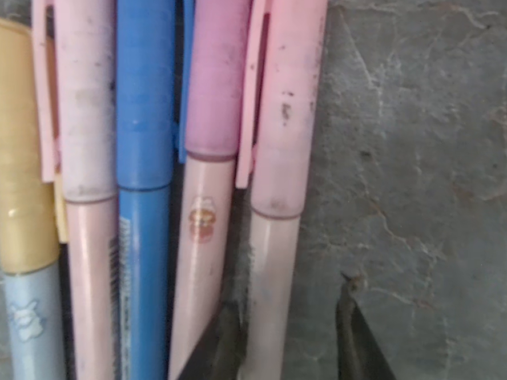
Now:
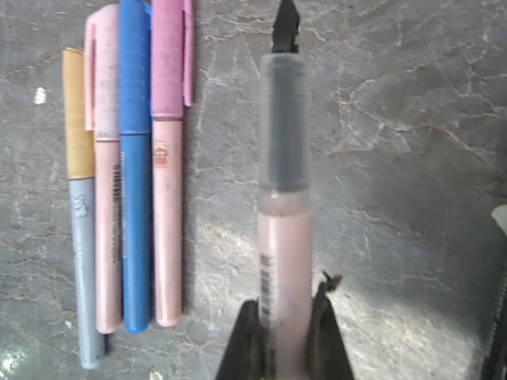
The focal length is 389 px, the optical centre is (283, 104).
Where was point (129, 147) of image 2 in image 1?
[139, 211]
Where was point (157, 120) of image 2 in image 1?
[201, 160]
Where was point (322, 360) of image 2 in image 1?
on the gripper
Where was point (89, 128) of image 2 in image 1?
[48, 178]
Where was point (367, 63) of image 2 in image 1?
out of view
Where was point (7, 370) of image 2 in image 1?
out of view
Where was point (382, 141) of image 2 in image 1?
out of view
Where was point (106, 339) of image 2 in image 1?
out of view
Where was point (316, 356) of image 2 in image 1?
on the gripper
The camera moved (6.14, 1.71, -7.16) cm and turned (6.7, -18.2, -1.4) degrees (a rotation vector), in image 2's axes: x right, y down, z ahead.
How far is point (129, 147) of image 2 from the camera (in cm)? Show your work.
Same point in image 1: (139, 211)
Lens distortion: small, but non-square pixels can throw off triangulation
Depth by eye ≈ 16.7 cm
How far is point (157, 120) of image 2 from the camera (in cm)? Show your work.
Same point in image 1: (201, 160)
Lens distortion: small
Without the rotation = (201, 160) rotated by (-6.7, 18.2, 1.4) degrees = (324, 206)
Disparity in x = 324 - 157 = 167 px
Pixels from centre = 324 - 283 = 41 px
Depth = (focal length · move right - pixels from centre · move ahead) / disparity = (389 · 6.14 - 41 · (-7.16)) / 167 = (2388.46 - (-293.56)) / 167 = 2682.02 / 167 = 16.1 cm
